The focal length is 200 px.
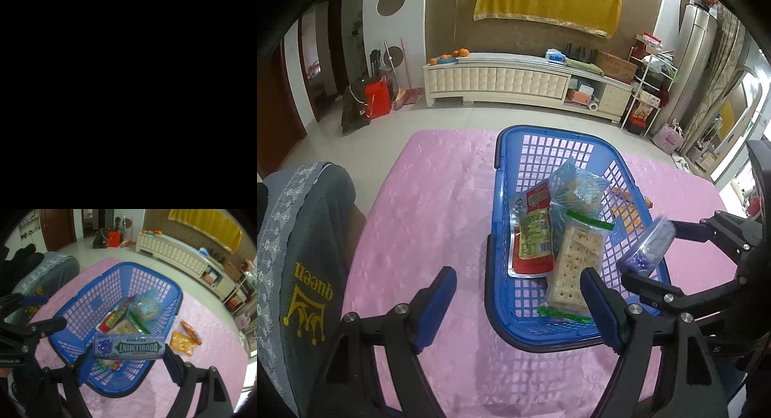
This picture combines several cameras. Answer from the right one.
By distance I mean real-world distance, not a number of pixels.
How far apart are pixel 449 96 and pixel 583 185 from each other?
1.514 metres

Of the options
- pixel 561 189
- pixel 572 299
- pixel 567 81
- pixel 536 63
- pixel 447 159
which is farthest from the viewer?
pixel 567 81

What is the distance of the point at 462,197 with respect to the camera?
1.077 ft

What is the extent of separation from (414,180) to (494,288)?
29.9cm

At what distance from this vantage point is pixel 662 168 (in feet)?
1.575

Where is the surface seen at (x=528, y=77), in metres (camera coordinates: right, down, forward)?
(0.085, -1.024, 1.206)

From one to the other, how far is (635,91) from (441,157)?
1.702 m

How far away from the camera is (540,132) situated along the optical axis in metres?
0.256

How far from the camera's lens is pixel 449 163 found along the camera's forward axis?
373mm

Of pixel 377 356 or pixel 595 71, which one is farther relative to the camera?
pixel 595 71

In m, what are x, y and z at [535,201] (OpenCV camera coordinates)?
(0.028, -0.022, 0.299)

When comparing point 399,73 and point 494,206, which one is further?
point 399,73

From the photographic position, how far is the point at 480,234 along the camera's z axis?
29.3cm

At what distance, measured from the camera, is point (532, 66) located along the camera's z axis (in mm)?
1122

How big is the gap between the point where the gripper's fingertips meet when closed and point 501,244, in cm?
3.1

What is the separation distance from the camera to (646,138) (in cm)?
151.6

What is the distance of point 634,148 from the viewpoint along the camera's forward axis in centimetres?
134.3

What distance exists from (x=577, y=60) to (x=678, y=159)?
131.4 centimetres

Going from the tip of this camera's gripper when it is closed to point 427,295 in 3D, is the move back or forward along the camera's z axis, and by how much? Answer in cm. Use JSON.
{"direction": "back", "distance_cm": 5.1}

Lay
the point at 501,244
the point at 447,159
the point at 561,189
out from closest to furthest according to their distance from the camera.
the point at 501,244 < the point at 561,189 < the point at 447,159

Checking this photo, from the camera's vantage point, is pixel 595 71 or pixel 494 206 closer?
pixel 494 206

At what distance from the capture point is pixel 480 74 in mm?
1166

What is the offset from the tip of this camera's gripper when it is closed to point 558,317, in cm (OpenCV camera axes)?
(5.3, 9.3, 9.1)

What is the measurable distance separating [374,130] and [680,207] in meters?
1.852

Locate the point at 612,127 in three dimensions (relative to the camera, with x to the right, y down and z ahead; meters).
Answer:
(0.848, -0.791, 1.480)

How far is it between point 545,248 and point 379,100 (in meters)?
1.800

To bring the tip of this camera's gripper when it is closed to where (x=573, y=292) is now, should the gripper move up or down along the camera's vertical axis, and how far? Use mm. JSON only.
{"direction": "down", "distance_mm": 54}
